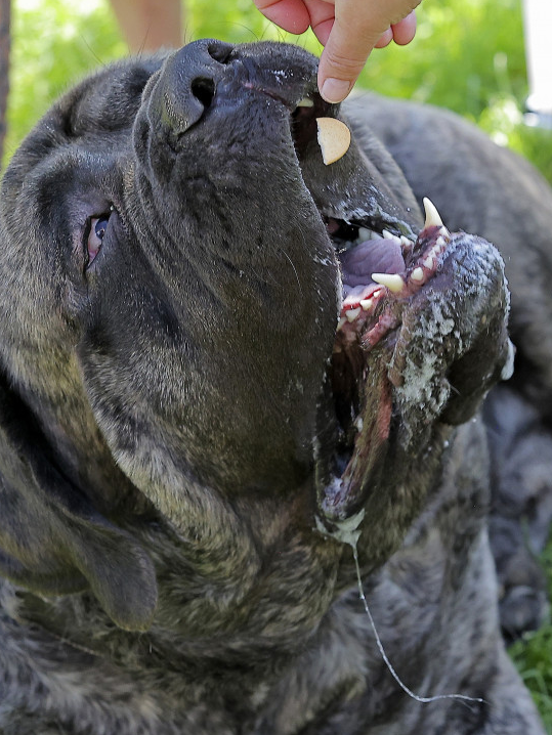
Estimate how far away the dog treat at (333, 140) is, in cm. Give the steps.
Opposite edges: (329, 117), (329, 164)
Physical size ≈ 10.3 cm
Size in pixels = 164 − 117 = 47 px
Focal length ≈ 1120 px
Depth = focal length × physical size / size in pixels = 1120 × 10.3 / 47 = 245.4 cm
